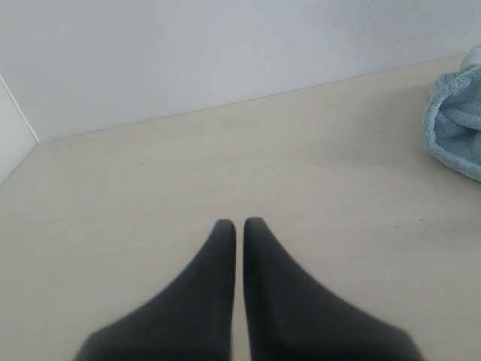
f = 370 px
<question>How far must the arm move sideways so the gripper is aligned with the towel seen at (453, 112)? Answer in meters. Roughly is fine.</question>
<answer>right 0.23</answer>
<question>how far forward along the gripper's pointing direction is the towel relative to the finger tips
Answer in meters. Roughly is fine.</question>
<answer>0.30</answer>
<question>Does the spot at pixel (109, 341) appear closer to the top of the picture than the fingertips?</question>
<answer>no</answer>
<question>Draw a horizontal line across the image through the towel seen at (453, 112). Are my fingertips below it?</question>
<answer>yes</answer>
